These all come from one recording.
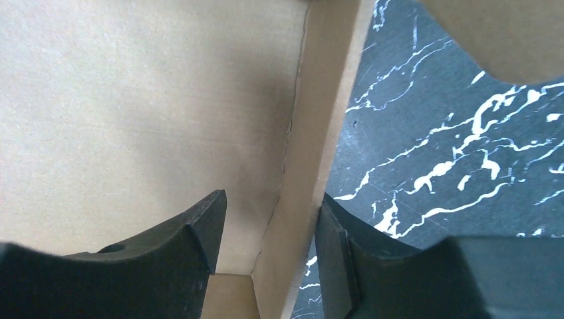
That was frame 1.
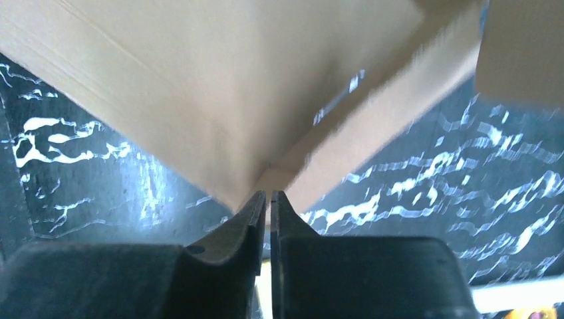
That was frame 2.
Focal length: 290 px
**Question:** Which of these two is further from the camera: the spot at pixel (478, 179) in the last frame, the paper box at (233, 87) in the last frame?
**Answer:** The spot at pixel (478, 179) in the last frame

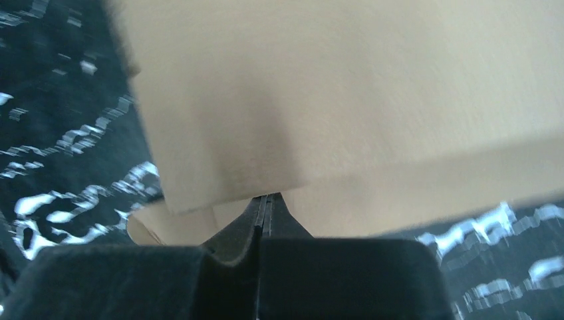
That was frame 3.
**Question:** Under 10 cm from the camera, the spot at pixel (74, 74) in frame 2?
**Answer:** No

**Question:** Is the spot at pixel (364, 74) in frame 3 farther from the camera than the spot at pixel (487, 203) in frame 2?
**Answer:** No

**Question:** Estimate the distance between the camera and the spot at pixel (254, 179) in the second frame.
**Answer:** Approximately 28.3 cm

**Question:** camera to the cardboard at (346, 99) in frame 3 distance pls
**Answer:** Approximately 17.9 cm

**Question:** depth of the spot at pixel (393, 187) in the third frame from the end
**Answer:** Approximately 19.5 cm

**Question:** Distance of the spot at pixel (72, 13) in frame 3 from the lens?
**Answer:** Approximately 16.7 cm

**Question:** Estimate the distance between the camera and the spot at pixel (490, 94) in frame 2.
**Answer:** Approximately 16.0 cm

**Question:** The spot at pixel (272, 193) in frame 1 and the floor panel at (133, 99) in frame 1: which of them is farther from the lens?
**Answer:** The spot at pixel (272, 193) in frame 1

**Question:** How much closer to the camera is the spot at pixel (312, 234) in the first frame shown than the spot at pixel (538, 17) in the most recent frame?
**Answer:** 4.5 cm

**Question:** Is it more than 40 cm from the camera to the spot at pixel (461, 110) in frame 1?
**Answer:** No

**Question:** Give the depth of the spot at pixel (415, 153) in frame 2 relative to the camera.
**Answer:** Approximately 32.2 cm

